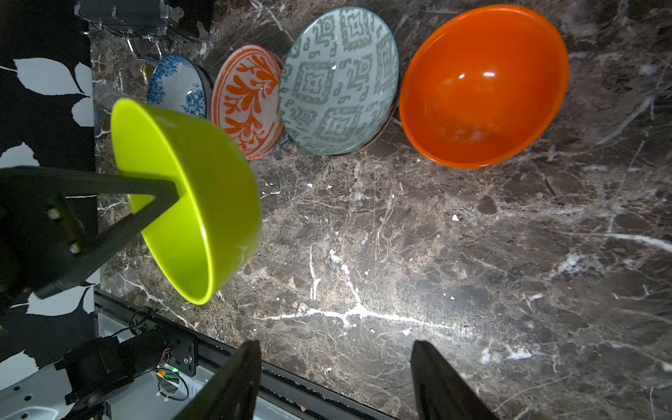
The pale green patterned bowl at (339, 77) lies at roughly 25.7 centimeters from the camera.
The forward distance from the fingertips along the gripper's axis to the plain orange bowl at (484, 88) is 17.9 centimeters.
To line the gripper up with the plain orange bowl at (484, 88), it needs to move 13.6 centimeters right.
Relative to my fingers, the plain lime bowl at (166, 136) is on my left.
